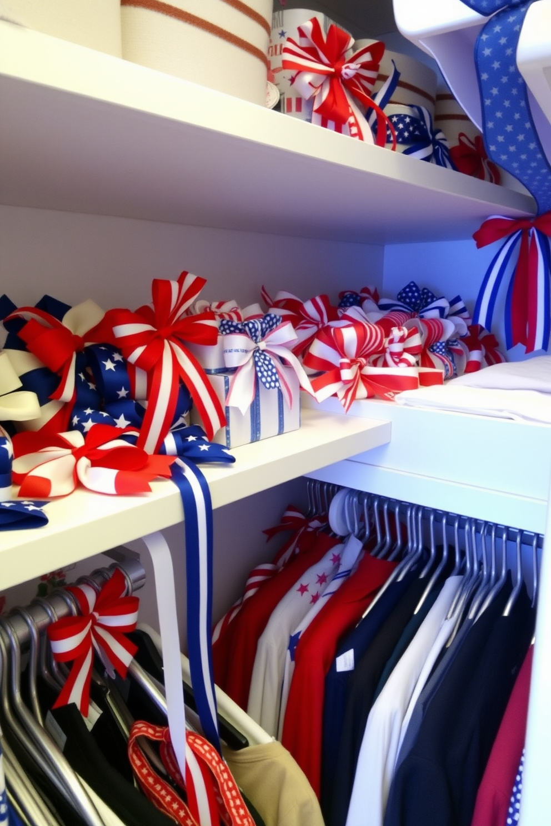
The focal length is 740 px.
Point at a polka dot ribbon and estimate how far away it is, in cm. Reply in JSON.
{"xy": [260, 358], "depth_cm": 122.3}
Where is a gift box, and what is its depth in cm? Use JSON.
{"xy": [274, 55], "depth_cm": 142.1}
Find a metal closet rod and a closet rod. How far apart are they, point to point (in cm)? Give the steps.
Metal closet rod: at (452, 516), depth ≈ 170.2 cm
Closet rod: at (62, 606), depth ≈ 116.2 cm
Gap in the image plane ≈ 74.4 cm
Depth gap = 170.2 − 116.2 = 54.0 cm
Straight-line distance = √(gap in the image plane² + depth gap²) = √(74.4² + 54.0²) = 91.9 cm
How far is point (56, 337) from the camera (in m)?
1.087
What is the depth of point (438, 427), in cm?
134.3
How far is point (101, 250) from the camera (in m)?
1.428
